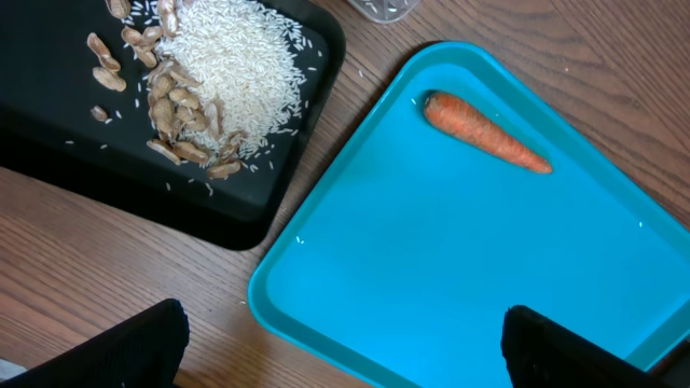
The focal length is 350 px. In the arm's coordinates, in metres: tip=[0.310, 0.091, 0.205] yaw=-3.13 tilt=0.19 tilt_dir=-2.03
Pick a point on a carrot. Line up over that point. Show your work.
Carrot: pixel (454, 116)
Where the gripper would land: (324, 164)
Error right in the image ≈ 0.100 m
Error up in the image ≈ 0.042 m
Image right, in the arm's axes = (cos(yaw), sin(yaw)) = (cos(-3.13), sin(-3.13)) = (-1.000, -0.012)
Image up, in the arm's axes = (-sin(yaw), cos(yaw)) = (0.012, -1.000)
Move = error right × image right + error up × image up = 0.100 × (-1.000, -0.012) + 0.042 × (0.012, -1.000) = (-0.099, -0.043) m
Goal = tip + move = (0.310, 0.091) + (-0.099, -0.043) = (0.211, 0.048) m
Distance to move = √((-0.099)² + (-0.043)²) = 0.108 m
Lined up before moving (within 0.02 m)? 0.108 ≥ 0.02, so no
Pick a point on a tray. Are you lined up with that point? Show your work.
Tray: pixel (435, 237)
Where the gripper would land: (324, 164)
Error right in the image ≈ 0.103 m
Error up in the image ≈ -0.070 m
Image right, in the arm's axes = (cos(yaw), sin(yaw)) = (cos(-3.13), sin(-3.13)) = (-1.000, -0.012)
Image up, in the arm's axes = (-sin(yaw), cos(yaw)) = (0.012, -1.000)
Move = error right × image right + error up × image up = 0.103 × (-1.000, -0.012) + (-0.070) × (0.012, -1.000) = (-0.104, 0.069) m
Goal = tip + move = (0.310, 0.091) + (-0.104, 0.069) = (0.206, 0.160) m
Distance to move = √((-0.104)² + 0.069²) = 0.125 m
Lined up (within 0.02 m)? 0.125 ≥ 0.02, so no
